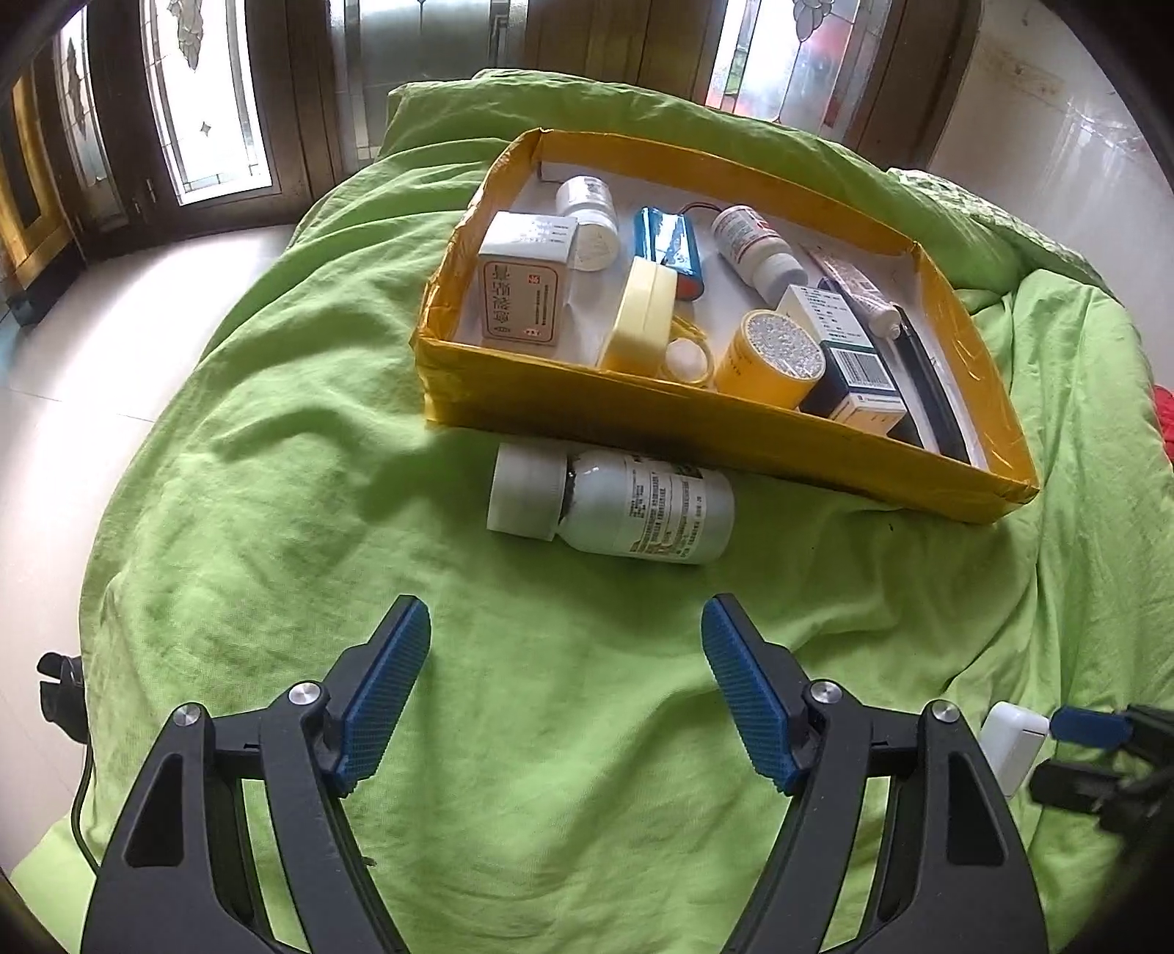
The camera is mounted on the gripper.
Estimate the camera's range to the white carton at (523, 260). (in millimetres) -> I'd estimate 149 millimetres.
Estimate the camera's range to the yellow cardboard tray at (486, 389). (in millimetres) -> I'd estimate 142 millimetres.
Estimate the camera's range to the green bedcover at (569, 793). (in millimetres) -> I'd estimate 103 millimetres.
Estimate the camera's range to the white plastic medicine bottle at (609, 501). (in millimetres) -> I'd estimate 135 millimetres.
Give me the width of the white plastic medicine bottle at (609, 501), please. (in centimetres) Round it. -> Best guess: 3 centimetres.
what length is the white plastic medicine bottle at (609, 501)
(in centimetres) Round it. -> Roughly 8 centimetres.
